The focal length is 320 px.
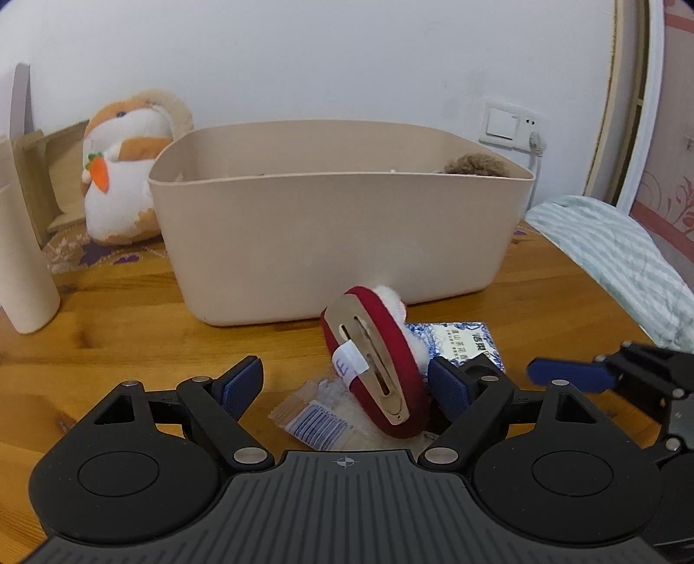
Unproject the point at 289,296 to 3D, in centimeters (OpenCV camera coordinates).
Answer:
(-3.8, 0.8, 21.7)

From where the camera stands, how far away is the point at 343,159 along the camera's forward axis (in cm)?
36.1

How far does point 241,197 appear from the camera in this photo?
159 millimetres

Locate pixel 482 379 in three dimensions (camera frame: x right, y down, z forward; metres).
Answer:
(0.048, 0.033, 0.102)

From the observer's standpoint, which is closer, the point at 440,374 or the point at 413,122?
the point at 440,374

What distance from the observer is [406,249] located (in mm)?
213

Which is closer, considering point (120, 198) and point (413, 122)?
point (120, 198)

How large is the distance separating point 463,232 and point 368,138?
0.199 metres

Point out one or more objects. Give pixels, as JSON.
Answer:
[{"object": "tilted red hair clip", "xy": [374, 369]}]

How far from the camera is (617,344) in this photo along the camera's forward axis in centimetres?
23.9

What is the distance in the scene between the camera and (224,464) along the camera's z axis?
2.37 inches

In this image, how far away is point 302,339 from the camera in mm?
232

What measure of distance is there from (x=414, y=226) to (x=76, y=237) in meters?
0.442

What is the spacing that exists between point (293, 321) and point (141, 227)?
200 millimetres

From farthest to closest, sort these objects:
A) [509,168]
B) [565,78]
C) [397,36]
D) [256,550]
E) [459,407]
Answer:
[565,78]
[397,36]
[509,168]
[459,407]
[256,550]

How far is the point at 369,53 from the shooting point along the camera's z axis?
1.294 feet

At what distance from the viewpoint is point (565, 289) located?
1.015 ft

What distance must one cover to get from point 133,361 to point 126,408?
14.7 cm
